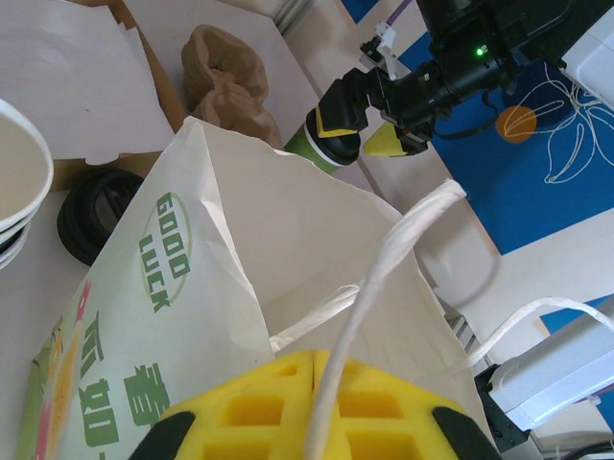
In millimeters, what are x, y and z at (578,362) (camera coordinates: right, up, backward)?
(256, -126, -354)

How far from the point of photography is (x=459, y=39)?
1.215 feet

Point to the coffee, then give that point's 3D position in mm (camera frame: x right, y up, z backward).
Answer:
[331, 144], at (31, 111, -490)

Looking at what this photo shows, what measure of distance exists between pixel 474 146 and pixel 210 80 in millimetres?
475

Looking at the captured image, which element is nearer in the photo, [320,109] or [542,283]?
[320,109]

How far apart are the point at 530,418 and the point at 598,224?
36.8 cm

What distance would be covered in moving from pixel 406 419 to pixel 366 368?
19 millimetres

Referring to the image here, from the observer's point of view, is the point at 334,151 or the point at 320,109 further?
the point at 334,151

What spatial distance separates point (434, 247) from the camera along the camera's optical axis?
75.8 centimetres

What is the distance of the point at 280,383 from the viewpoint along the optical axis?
7.4 centimetres

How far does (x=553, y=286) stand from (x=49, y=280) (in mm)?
722

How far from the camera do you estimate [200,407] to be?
65mm

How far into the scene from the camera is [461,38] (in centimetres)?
36.8

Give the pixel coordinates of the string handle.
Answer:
[370, 277]

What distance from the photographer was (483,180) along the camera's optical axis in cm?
67.8

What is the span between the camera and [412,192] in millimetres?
760

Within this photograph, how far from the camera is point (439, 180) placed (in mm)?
722

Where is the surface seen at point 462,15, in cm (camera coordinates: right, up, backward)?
(15.0, 20.6, -36.0)

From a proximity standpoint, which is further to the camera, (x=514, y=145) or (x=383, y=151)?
(x=514, y=145)
